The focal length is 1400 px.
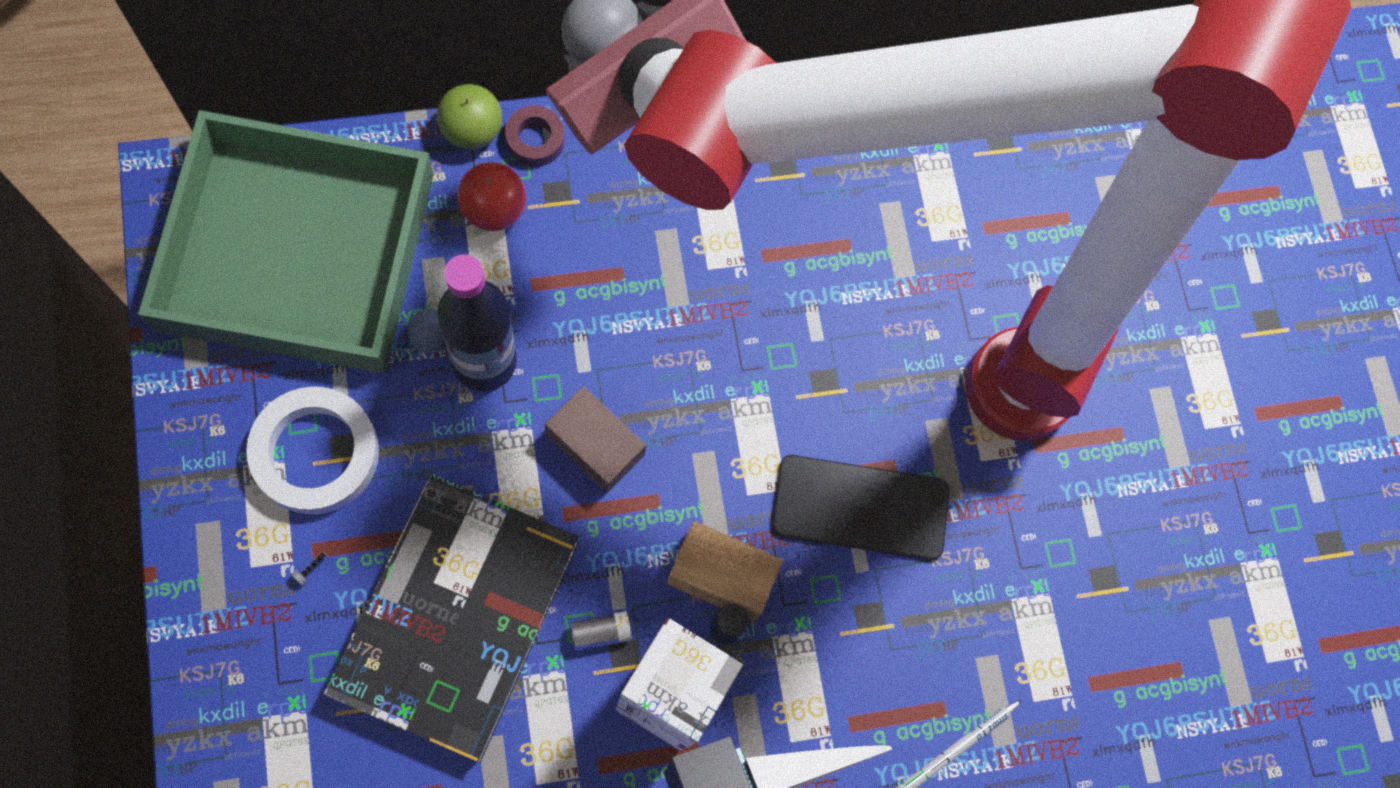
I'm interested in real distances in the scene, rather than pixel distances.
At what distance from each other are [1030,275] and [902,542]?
0.996ft

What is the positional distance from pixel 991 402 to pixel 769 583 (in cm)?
27.6

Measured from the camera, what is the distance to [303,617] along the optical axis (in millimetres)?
1238

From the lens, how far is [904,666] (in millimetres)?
1267

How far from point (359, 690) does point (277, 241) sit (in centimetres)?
43.3

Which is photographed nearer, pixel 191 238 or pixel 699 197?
pixel 699 197

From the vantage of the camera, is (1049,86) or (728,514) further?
(728,514)

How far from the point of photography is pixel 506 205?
1305mm

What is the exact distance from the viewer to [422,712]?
1193mm

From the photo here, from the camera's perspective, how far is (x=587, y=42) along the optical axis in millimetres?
1114

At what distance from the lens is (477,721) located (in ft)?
3.92

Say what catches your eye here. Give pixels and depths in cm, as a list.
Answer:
- battery [601,631]: 122.9 cm

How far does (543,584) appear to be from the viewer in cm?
123.1

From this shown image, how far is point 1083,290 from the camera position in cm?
105.8

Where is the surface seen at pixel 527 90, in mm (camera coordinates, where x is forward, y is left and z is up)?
(1772, 218, 383)

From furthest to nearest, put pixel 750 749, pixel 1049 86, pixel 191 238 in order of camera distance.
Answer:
pixel 191 238, pixel 750 749, pixel 1049 86

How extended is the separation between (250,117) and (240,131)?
0.43 meters

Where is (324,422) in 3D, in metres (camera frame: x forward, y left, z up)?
(1.287, 0.345, -0.026)
